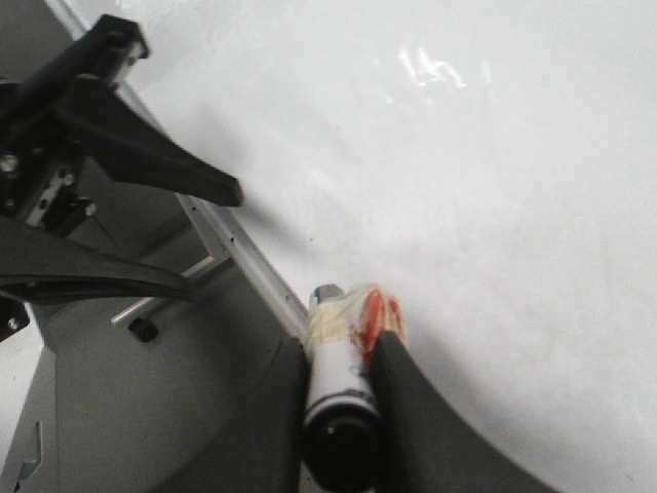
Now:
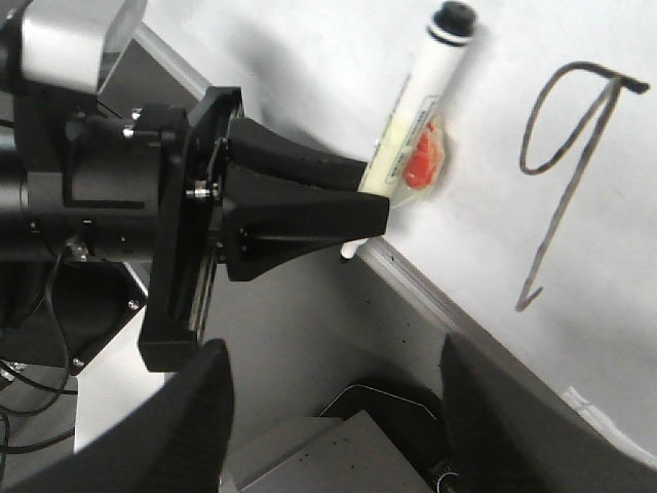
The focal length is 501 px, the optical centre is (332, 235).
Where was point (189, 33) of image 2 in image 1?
[151, 84]
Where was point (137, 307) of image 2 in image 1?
[16, 327]
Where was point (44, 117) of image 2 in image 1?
moved
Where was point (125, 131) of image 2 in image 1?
moved
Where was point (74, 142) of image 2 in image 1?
moved
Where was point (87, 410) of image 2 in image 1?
out of view
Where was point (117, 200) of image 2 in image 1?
moved
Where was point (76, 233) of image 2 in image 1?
moved
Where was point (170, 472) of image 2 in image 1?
on the gripper
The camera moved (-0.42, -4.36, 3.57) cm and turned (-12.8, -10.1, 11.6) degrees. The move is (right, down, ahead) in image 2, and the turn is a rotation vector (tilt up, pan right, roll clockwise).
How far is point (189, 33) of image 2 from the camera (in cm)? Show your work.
In image 1: (151, 84)
Lens distortion: small
Corrected for the turn = (151, 84) rotated by (12.8, 10.1, -11.6) degrees = (196, -3)
Disparity in y = -3 − 33 = -36 px
Pixels from centre = -3 − 235 = -238 px
Depth = (focal length × move down − pixels from centre × move ahead) ÷ disparity = (501 × (-4.36) − (-238) × 3.57) ÷ (-36) = (-2184.36 − (-849.66)) ÷ (-36) = -1334.7 ÷ (-36) = 37.1 cm
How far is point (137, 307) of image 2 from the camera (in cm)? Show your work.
In image 1: (16, 327)
Lens distortion: small
Corrected for the turn = (16, 327) rotated by (12.8, 10.1, -11.6) degrees = (145, 258)
Disparity in y = 258 − 307 = -49 px
Pixels from centre = 258 − 235 = 23 px
Depth = (focal length × move down − pixels from centre × move ahead) ÷ disparity = (501 × (-4.36) − 23 × 3.57) ÷ (-49) = (-2184.36 − 82.11) ÷ (-49) = -2266.47 ÷ (-49) = 46.3 cm
